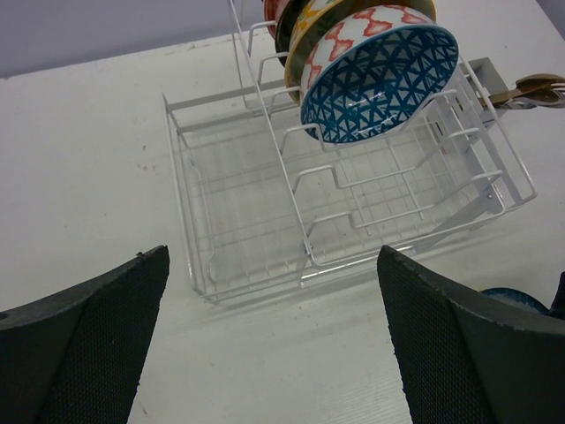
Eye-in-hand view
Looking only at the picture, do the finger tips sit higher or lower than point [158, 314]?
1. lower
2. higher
2

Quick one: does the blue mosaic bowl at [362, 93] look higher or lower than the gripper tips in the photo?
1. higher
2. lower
1

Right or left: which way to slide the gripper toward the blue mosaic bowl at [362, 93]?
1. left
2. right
2

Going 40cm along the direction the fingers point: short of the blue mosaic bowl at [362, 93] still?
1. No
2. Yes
1

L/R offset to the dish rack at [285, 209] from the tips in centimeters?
right 0.6cm

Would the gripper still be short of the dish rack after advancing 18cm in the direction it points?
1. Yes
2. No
1

